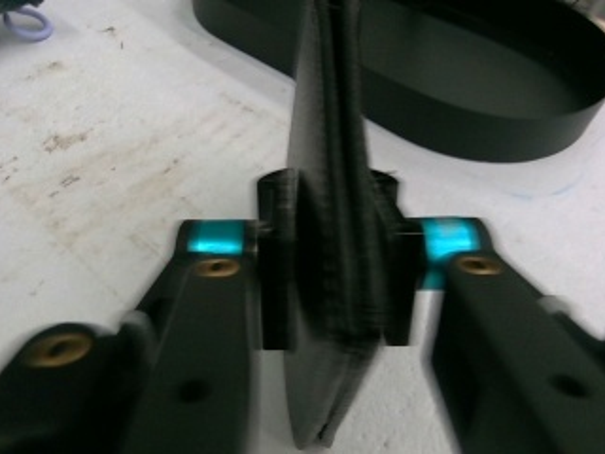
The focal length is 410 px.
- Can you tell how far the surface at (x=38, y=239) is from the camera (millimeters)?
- Depth: 174 millimeters.
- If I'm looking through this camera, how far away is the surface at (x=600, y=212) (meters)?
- Looks like 0.200 meters.
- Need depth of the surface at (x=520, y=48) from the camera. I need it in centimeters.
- That's 28.6 centimeters.
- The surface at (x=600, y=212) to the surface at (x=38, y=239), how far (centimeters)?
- Around 25.8 centimeters, point to point.
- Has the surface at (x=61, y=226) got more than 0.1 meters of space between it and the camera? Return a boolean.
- True
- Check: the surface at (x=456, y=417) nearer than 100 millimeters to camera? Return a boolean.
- True
